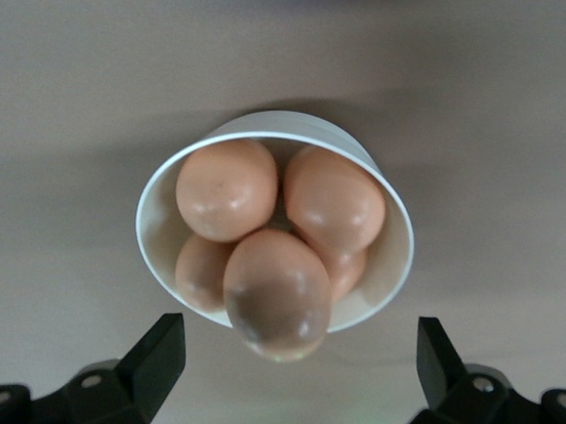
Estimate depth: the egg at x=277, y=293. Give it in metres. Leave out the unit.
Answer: 0.149
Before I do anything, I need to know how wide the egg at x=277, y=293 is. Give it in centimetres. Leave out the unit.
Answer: 4.2
